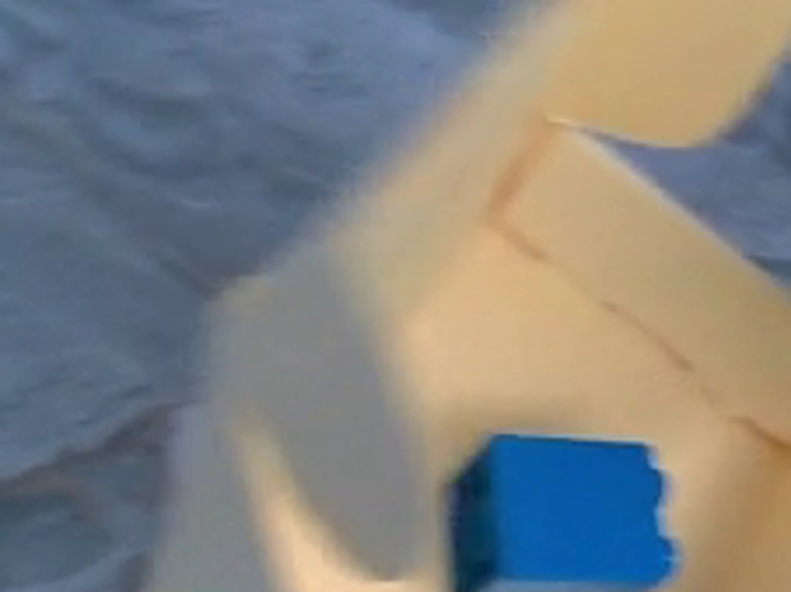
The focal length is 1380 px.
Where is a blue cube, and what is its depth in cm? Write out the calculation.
Position in the image: (558, 516)
Endpoints: (449, 527), (659, 527)
Size in the image = 659 − 449 = 210 px
Actual size ≈ 4.6 cm
Distance from the camera = focal length × actual size ÷ size in the image = 1380 × 4.6 ÷ 210 = 30.2 cm
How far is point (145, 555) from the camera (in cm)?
28.5
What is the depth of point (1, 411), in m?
0.282
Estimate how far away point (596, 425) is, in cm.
33.6
